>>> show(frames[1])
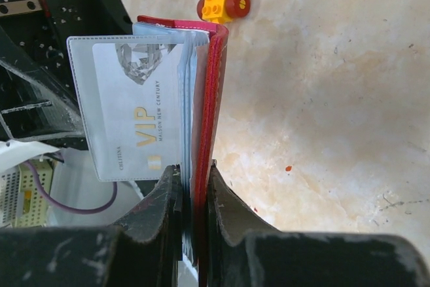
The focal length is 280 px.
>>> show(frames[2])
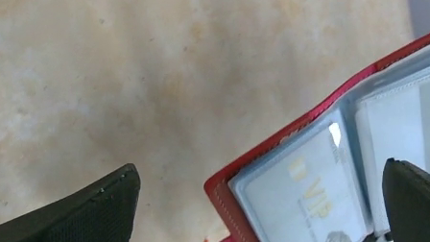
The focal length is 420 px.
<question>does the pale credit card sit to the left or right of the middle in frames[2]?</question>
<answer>Right</answer>
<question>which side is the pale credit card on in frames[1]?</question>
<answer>Left</answer>
